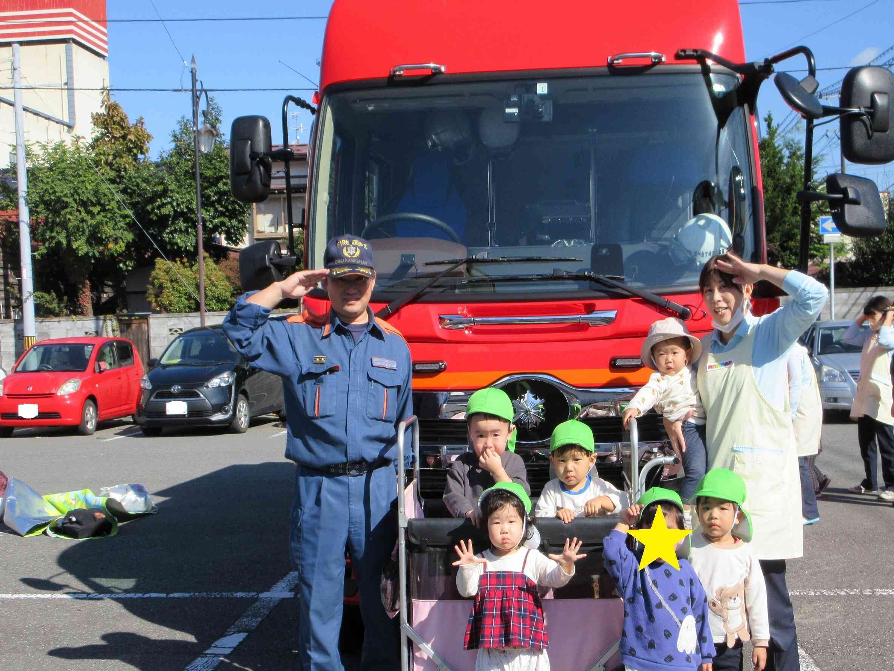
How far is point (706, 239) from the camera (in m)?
4.88
